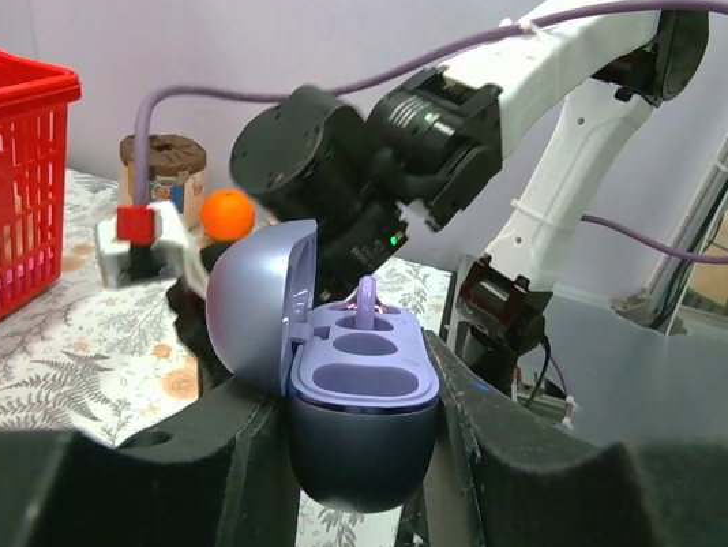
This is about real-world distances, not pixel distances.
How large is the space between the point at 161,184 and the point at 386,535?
52.9 centimetres

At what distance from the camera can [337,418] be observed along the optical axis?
85 millimetres

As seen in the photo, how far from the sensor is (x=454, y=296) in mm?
763

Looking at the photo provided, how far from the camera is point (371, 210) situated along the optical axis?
0.308m

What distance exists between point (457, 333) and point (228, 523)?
0.620m

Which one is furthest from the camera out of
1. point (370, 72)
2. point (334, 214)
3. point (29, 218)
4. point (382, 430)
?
point (370, 72)

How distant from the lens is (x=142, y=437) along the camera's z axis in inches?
2.95

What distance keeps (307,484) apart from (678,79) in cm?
48.2

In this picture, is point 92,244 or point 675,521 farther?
point 92,244

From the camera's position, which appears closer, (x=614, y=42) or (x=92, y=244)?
(x=614, y=42)

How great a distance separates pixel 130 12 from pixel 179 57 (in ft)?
0.311

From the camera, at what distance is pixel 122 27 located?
810 mm

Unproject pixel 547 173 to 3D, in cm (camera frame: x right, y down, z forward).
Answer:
(16.8, -9.1, 48.7)

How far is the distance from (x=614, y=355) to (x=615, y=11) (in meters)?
0.481

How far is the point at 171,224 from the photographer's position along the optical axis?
0.288m

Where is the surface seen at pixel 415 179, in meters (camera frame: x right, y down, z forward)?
(0.030, -0.055, 0.313)

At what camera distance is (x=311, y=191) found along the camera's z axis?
0.869ft

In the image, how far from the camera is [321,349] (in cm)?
10.4

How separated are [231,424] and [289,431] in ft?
0.053

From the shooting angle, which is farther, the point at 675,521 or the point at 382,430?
the point at 382,430

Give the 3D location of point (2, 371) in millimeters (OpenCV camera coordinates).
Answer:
(-342, 93, 502)

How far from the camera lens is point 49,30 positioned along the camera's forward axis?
2.744 feet

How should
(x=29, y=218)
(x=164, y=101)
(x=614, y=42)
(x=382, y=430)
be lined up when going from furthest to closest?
(x=164, y=101) → (x=29, y=218) → (x=614, y=42) → (x=382, y=430)
